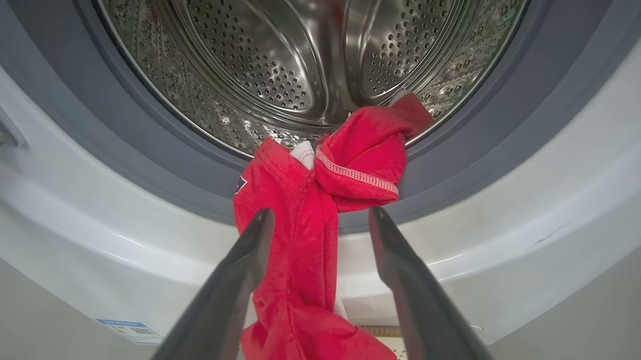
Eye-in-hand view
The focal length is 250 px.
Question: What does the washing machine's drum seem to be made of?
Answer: Shiny perforated metal

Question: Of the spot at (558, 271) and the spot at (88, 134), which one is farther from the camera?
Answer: spot at (558, 271)

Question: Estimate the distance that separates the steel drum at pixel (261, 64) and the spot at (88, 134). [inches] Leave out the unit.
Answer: 13.4

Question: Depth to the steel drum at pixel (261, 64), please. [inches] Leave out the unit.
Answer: 17.2

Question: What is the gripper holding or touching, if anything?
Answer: The gripper's fingers are on either side of the red cloth, but it isn't clear whether they are touching it.

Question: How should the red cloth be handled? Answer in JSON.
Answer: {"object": "red cloth", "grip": "pinch a fold gently but firmly", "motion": "move slowly", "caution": "avoid snagging it on the machine's rim"}

